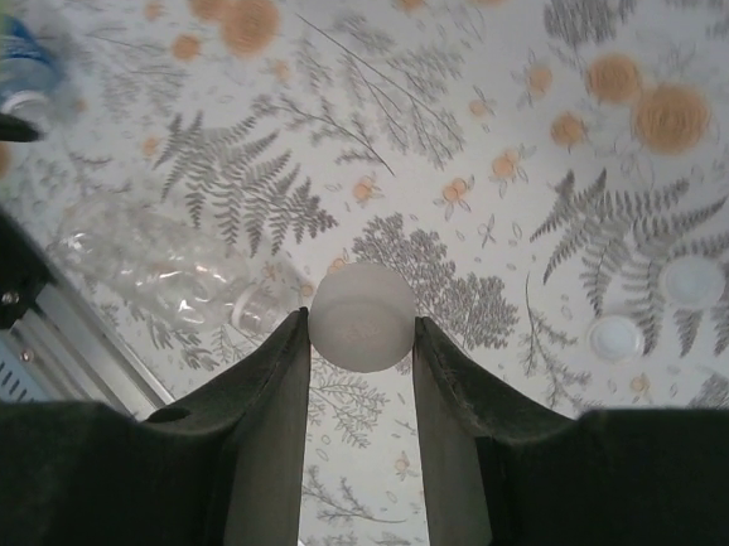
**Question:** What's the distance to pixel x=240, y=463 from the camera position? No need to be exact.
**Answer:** 6 centimetres.

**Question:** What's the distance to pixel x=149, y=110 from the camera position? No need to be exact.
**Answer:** 39 centimetres.

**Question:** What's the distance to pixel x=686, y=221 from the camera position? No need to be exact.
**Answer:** 29 centimetres.

